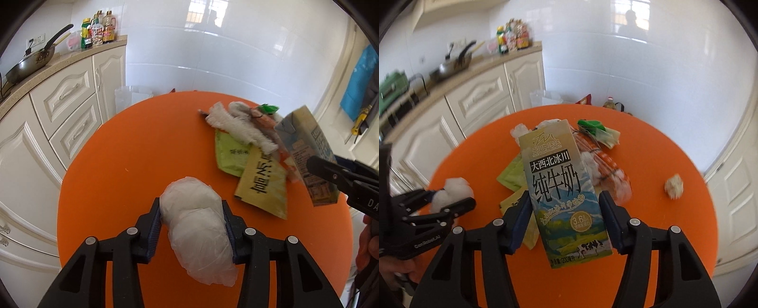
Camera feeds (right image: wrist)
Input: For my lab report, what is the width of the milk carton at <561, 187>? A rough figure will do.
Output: 4 centimetres.
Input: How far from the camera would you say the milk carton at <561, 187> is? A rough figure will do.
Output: 10 centimetres.
